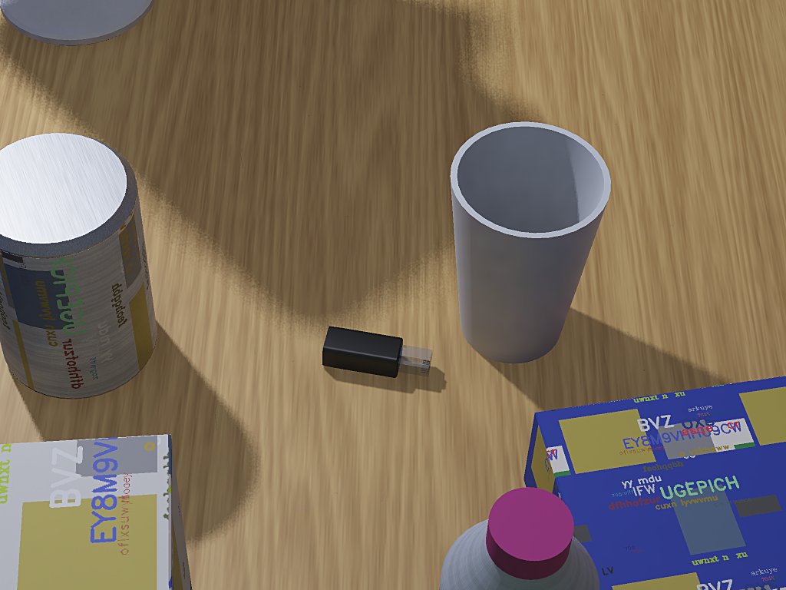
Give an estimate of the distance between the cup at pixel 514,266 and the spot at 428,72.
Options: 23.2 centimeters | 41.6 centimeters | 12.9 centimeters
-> 23.2 centimeters
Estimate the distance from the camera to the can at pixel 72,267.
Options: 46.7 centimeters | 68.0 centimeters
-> 68.0 centimeters
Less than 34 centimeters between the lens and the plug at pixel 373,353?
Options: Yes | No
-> No
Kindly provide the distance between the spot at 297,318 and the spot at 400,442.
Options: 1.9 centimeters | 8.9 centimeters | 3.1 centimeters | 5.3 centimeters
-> 8.9 centimeters
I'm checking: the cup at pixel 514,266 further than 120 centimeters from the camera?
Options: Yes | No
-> No
